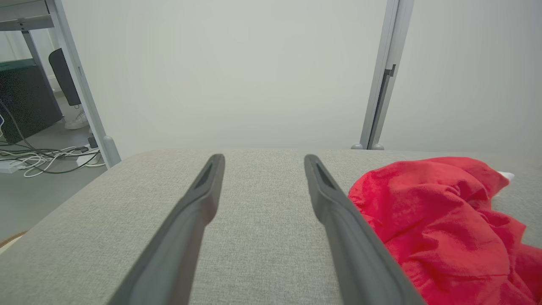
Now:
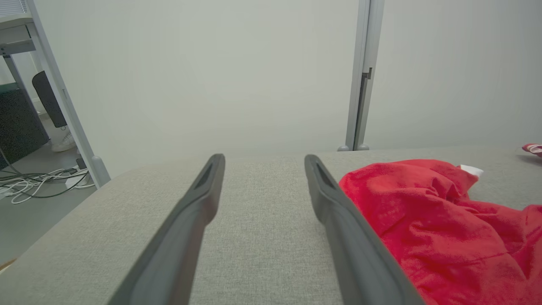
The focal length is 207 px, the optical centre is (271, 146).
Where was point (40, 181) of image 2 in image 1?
[52, 157]
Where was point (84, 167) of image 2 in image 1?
[95, 146]
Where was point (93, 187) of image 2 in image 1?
[103, 166]
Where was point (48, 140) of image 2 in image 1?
[61, 118]
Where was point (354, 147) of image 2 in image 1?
[368, 146]
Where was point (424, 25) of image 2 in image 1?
[455, 23]
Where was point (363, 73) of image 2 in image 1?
[386, 70]
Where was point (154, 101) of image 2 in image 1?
[169, 84]
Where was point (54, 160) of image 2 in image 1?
[66, 138]
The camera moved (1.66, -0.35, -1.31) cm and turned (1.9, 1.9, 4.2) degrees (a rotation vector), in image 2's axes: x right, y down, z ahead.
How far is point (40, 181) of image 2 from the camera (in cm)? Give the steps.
Same point in image 1: (52, 157)
Lens distortion: too large to triangulate
Depth by eye ≈ 129.1 cm
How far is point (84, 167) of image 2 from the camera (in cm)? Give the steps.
Same point in image 1: (95, 146)
Lens distortion: too large to triangulate
Depth by eye ≈ 127.3 cm
